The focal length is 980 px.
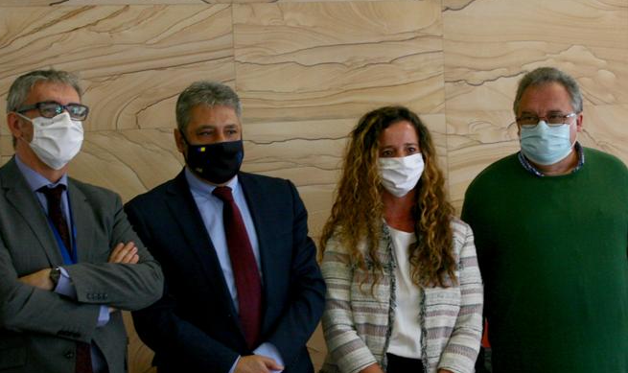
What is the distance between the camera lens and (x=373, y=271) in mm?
2898

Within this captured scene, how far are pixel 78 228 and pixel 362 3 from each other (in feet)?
5.58

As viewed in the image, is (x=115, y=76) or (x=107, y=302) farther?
(x=115, y=76)

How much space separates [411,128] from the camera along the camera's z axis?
302 centimetres

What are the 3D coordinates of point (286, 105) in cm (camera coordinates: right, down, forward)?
(-11, -32, 393)

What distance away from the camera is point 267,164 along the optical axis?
3911 millimetres

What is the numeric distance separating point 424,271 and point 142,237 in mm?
857

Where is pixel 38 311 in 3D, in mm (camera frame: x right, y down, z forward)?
(-741, 336, 2631)

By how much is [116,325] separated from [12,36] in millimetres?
1289

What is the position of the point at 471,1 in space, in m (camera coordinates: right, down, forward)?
(0.67, -0.78, 4.20)

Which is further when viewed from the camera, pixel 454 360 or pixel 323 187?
pixel 323 187

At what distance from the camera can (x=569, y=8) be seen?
4331 mm

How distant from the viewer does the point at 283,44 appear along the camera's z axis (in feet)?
12.9

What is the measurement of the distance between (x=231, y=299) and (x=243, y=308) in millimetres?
47

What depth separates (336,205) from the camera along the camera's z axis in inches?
119

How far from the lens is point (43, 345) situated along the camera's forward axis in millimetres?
2696

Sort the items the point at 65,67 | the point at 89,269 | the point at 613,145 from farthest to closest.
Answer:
the point at 613,145 → the point at 65,67 → the point at 89,269

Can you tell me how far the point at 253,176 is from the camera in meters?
3.10

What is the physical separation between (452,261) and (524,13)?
5.83 feet

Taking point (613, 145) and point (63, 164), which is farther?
point (613, 145)

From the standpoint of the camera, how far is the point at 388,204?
302 centimetres

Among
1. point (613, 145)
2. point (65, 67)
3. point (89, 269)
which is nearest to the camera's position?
point (89, 269)

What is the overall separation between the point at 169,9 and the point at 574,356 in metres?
1.99
